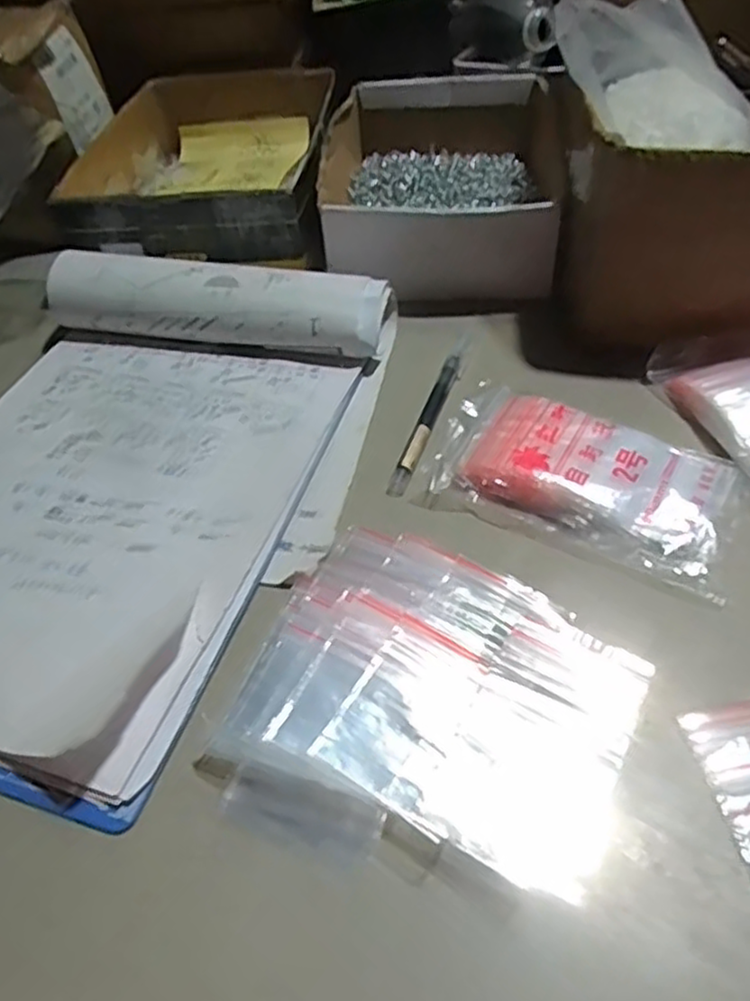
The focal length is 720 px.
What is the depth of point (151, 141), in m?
0.551
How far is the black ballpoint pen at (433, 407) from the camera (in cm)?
42.4
